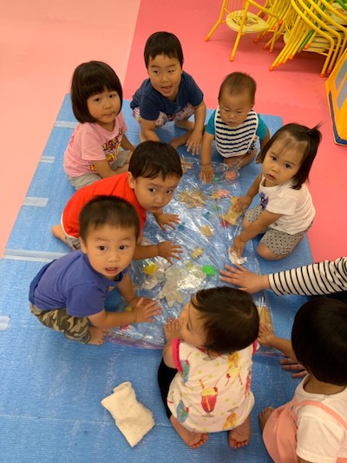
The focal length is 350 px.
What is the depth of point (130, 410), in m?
1.374
